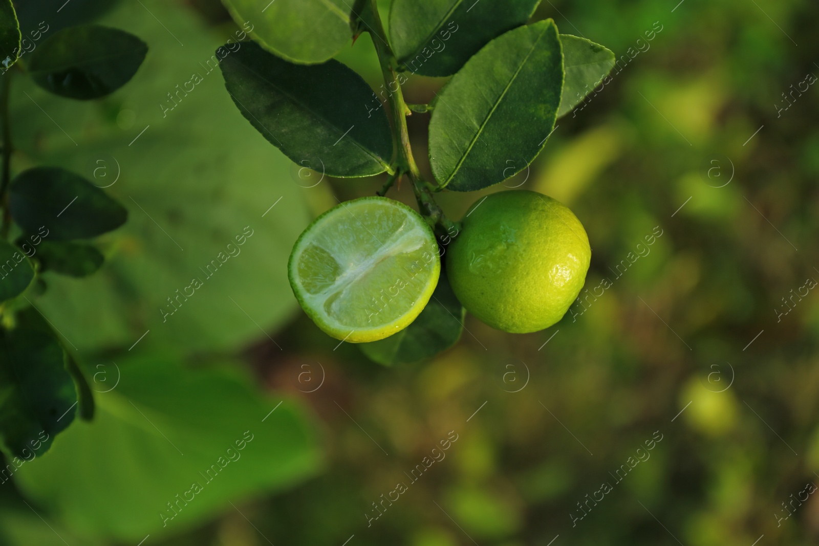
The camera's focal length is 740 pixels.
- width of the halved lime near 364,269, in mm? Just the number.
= 41
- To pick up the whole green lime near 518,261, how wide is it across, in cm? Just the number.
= 3.9
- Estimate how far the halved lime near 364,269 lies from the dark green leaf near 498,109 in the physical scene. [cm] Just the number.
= 5.8
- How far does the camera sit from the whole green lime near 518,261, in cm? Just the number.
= 20.2
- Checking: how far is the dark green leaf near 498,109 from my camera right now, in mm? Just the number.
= 197
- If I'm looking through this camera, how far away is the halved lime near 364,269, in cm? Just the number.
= 21.1
